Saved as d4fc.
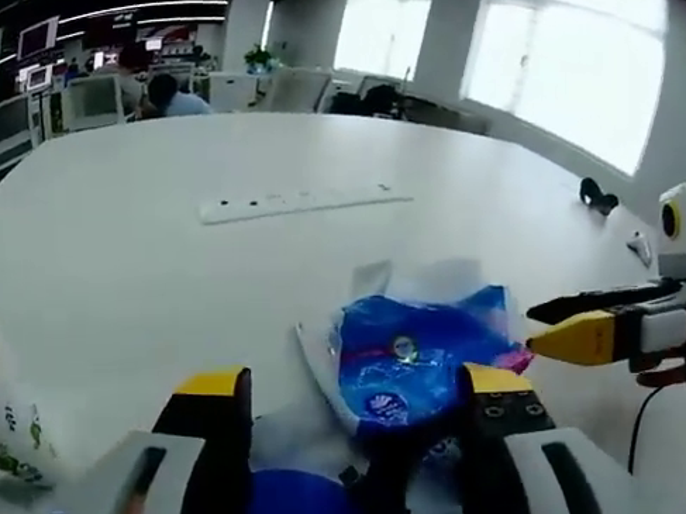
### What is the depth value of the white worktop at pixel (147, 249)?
Approximately 230 millimeters.

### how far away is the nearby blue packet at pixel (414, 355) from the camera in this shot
Approximately 156 millimeters.

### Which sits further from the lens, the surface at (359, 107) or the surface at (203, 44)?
The surface at (203, 44).

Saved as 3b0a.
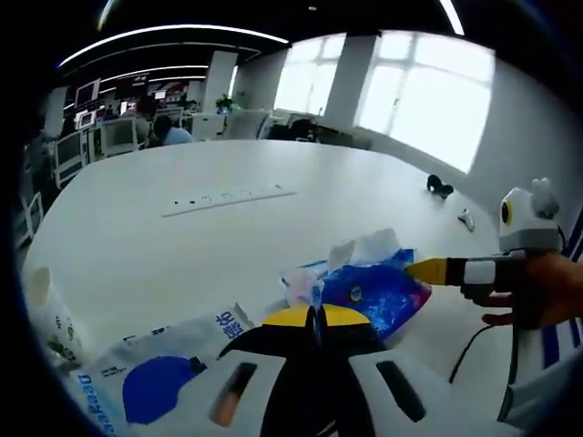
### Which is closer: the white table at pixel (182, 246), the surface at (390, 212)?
The white table at pixel (182, 246).

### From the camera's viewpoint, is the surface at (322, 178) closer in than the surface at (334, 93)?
Yes.

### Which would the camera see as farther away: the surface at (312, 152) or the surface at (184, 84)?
The surface at (184, 84).

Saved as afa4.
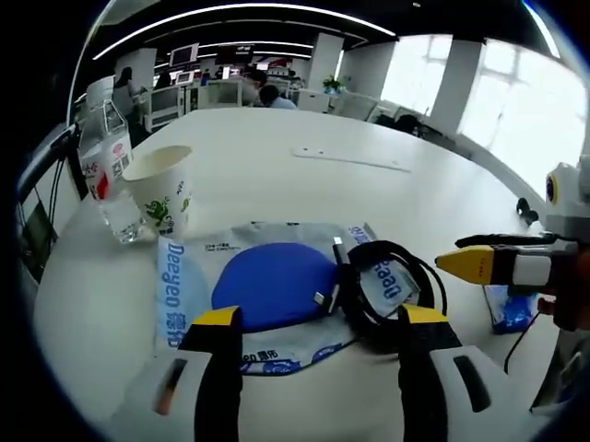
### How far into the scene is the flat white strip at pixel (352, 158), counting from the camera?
Approximately 405 millimeters.

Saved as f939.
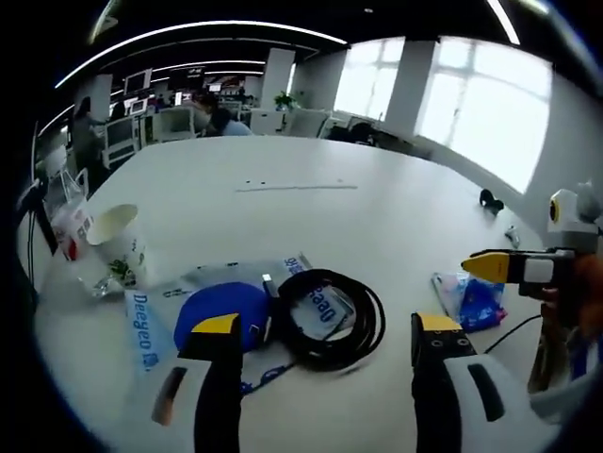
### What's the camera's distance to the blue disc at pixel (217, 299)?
Approximately 167 millimeters.

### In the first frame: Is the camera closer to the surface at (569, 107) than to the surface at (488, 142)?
No.

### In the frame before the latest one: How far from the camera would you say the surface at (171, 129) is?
Approximately 447 millimeters.

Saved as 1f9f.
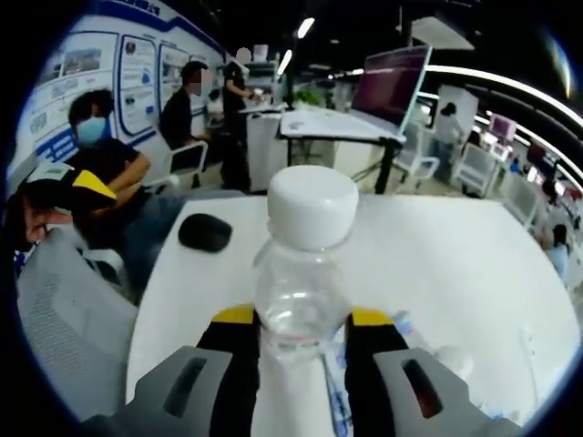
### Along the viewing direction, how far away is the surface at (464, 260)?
Approximately 268 millimeters.

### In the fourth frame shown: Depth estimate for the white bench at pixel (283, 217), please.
Approximately 324 millimeters.

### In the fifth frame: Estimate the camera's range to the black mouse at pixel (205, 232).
Approximately 267 millimeters.

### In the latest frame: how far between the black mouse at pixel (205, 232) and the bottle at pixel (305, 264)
Approximately 239 millimeters.

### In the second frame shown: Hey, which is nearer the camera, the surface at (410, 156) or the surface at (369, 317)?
The surface at (369, 317).

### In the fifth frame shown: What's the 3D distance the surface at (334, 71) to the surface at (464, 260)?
Approximately 5112 millimeters.

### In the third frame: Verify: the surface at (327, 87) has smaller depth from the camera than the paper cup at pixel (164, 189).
No.

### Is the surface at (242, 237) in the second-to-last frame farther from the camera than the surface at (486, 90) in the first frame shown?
No.

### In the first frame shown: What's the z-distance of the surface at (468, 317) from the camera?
Approximately 180 millimeters.

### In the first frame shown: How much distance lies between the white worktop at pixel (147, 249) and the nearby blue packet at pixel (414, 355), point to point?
Approximately 237 millimeters.

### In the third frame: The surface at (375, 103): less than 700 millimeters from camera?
No.

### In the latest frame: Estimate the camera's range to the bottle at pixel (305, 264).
Approximately 78 millimeters.

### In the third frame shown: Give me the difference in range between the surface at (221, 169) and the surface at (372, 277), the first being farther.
Approximately 116 millimeters.

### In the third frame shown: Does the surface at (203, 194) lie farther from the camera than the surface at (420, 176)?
No.

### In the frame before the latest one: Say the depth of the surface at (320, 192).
Approximately 429 millimeters.

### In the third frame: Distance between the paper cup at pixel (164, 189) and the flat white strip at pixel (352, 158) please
Approximately 369 millimeters.

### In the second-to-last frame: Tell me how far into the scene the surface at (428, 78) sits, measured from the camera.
Approximately 1868 millimeters.

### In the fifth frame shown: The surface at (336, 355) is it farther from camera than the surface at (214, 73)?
No.

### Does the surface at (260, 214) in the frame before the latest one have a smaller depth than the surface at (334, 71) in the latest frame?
Yes.

